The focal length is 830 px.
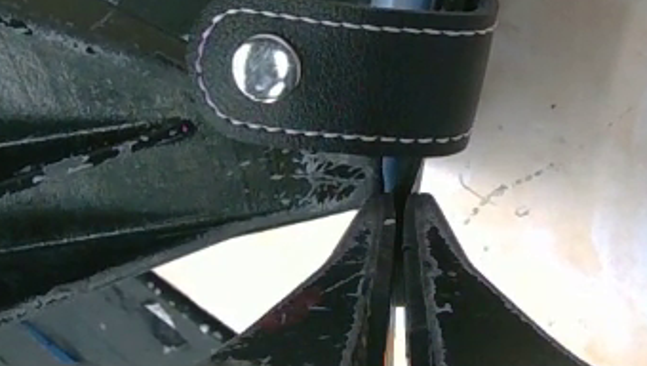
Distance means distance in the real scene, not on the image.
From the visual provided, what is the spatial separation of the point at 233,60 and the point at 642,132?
105 mm

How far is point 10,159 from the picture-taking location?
136mm

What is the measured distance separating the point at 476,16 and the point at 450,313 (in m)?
0.045

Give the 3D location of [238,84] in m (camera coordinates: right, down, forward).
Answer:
(-0.011, -0.014, 0.116)

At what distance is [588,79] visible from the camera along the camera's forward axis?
0.598 ft

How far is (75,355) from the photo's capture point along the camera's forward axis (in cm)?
36.8

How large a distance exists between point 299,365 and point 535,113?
13.2 cm

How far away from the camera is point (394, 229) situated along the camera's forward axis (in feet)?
0.409

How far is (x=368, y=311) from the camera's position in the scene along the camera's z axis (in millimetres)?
93

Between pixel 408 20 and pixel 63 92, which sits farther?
pixel 63 92

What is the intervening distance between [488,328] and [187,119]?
68mm

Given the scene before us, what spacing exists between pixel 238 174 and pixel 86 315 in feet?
0.761

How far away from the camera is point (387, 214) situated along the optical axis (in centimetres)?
13.1

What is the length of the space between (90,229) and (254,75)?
51mm

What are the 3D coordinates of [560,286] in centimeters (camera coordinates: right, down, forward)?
(5.9, 2.6, 20.4)

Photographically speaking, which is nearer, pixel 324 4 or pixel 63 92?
pixel 324 4

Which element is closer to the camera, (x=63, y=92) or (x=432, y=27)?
(x=432, y=27)

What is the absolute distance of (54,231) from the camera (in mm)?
149

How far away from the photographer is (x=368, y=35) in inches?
4.36

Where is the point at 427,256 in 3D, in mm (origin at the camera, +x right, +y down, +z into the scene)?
(14, 9, 109)

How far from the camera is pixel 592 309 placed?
7.86 inches
